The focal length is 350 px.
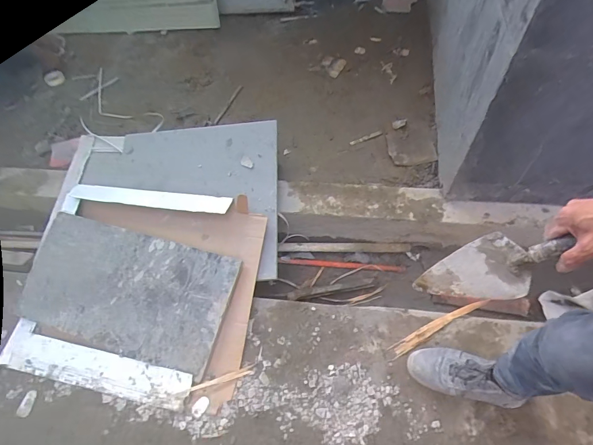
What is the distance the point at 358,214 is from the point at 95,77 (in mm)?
1613

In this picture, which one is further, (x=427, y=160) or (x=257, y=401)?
(x=427, y=160)

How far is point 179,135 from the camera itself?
1332mm

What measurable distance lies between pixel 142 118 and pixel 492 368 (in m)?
1.619

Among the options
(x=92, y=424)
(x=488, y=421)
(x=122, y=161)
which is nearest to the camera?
(x=488, y=421)

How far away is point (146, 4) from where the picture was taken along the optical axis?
2.221 metres

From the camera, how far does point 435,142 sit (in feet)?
4.469

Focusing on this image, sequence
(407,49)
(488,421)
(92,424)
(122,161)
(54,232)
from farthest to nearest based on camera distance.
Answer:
(407,49)
(122,161)
(54,232)
(92,424)
(488,421)

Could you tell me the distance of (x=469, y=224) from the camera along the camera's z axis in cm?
115.6

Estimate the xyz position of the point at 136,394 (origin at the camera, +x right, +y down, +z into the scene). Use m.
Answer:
(-0.470, 0.504, 1.023)

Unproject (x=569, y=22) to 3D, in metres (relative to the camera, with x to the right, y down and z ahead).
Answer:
(0.507, -0.370, 0.646)

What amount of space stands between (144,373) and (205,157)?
29.39 inches

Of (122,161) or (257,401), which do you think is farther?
(122,161)

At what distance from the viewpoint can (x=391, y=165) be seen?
135.5 centimetres

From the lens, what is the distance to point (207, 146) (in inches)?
50.99

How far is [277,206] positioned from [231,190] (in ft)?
0.583

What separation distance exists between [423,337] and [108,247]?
3.463ft

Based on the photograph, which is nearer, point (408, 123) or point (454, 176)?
point (454, 176)

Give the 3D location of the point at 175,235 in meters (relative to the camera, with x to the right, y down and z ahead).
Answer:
(-0.408, 0.044, 1.174)

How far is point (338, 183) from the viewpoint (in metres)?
1.288

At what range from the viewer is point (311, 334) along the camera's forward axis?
106.2cm

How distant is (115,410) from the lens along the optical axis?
1.006 meters

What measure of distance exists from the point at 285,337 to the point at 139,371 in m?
0.454
